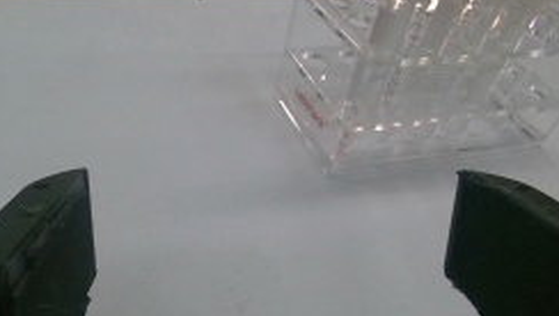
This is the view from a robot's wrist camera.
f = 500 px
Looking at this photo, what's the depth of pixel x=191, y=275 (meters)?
around 0.210m
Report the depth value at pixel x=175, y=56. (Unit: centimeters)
around 34.7cm
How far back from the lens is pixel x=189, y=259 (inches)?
around 8.5in
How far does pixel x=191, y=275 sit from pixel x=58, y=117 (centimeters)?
around 13.2cm
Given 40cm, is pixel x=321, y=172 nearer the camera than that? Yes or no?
yes
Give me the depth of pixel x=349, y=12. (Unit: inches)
around 10.7in
